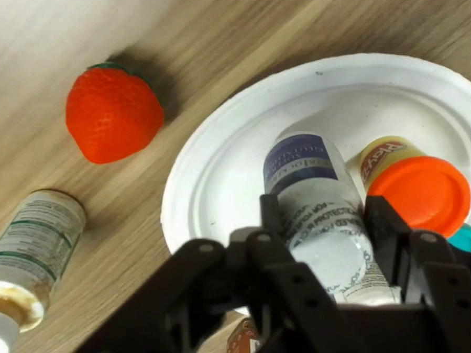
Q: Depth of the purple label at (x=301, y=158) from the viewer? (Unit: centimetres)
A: 19
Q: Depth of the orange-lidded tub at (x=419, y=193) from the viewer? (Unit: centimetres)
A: 19
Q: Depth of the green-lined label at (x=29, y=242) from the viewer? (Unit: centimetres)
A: 21
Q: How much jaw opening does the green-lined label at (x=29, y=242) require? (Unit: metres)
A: 0.04
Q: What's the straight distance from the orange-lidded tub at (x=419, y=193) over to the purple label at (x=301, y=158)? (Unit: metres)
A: 0.06
